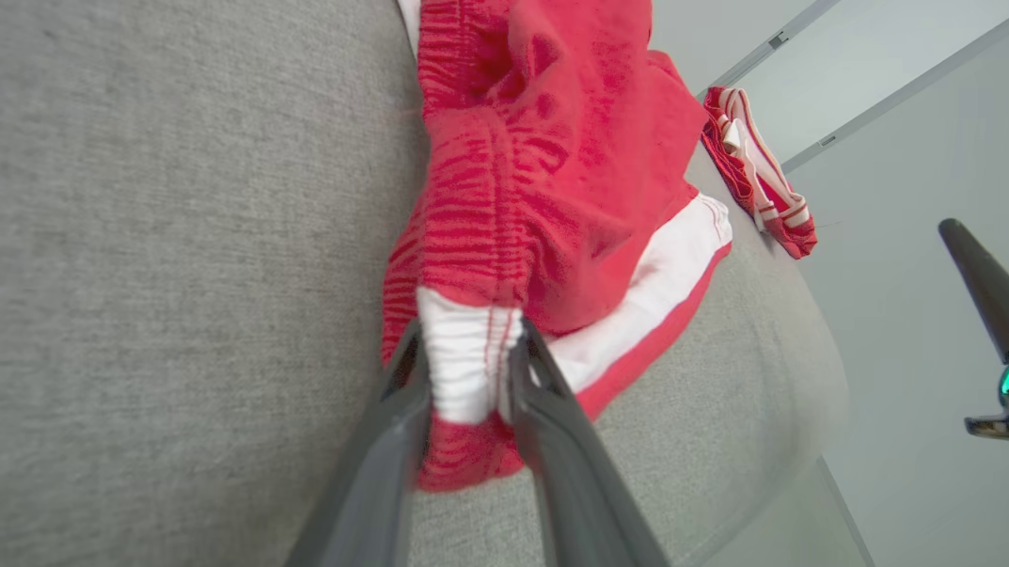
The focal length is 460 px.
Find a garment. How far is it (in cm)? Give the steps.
Position in the image: (733, 143)
Edges: (730, 187), (776, 161)
Apparent size = √((776 − 730)² + (187 − 161)²) = 53 px
Physical size ≈ 5.4 cm
Depth = focal length × physical size / apparent size = 460 × 5.4 / 53 = 46.9 cm
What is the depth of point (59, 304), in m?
0.083
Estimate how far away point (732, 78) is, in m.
1.168
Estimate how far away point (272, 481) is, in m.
0.096
